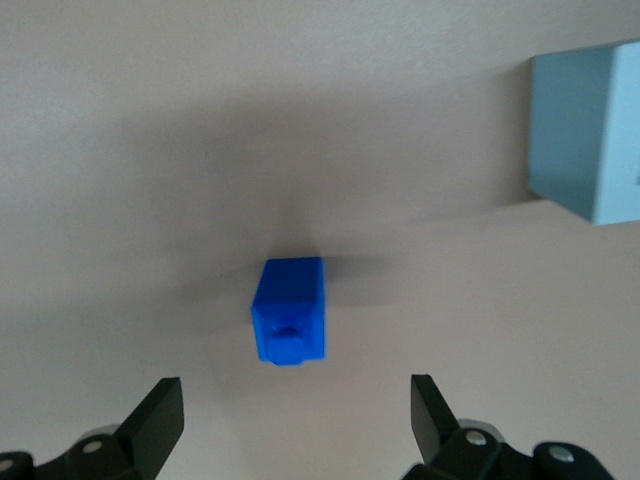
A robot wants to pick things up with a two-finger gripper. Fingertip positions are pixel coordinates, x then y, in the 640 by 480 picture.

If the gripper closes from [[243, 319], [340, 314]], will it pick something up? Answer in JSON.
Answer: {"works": true}

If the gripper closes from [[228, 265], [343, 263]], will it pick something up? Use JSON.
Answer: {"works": false, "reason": "misses"}

